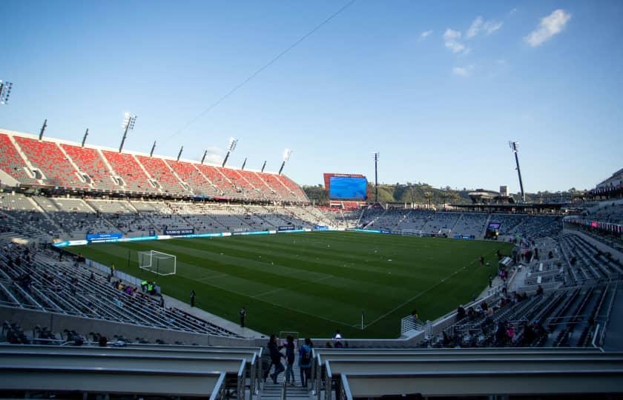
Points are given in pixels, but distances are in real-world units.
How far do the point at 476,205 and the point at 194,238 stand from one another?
55.4 metres

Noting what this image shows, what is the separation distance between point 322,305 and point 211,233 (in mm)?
37747

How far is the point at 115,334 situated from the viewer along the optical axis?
38.2 feet

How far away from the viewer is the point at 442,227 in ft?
214

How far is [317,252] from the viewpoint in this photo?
3706 centimetres

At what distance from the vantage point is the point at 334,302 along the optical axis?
1939 cm

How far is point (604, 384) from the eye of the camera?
3182 millimetres

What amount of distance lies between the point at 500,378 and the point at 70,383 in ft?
13.5

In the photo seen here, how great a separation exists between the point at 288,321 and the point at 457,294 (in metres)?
12.5

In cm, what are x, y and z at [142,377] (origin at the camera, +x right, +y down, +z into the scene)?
(-157, 166, 298)

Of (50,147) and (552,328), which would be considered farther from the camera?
(50,147)

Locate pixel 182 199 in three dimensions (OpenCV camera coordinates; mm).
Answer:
(-26170, -75, 64938)

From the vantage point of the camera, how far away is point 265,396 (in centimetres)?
600

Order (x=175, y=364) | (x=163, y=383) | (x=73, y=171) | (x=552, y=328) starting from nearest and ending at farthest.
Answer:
(x=163, y=383) < (x=175, y=364) < (x=552, y=328) < (x=73, y=171)

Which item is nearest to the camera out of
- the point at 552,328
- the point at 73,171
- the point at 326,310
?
the point at 552,328

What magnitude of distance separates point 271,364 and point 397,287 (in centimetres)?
1684

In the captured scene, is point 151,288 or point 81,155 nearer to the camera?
point 151,288

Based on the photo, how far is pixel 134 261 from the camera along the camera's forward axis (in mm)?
29203

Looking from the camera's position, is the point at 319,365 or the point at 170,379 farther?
the point at 319,365

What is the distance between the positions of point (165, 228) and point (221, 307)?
3417 cm

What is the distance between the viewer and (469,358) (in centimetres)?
410

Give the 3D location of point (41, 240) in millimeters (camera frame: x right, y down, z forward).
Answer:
(-29686, 4439, 35062)

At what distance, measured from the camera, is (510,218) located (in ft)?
200
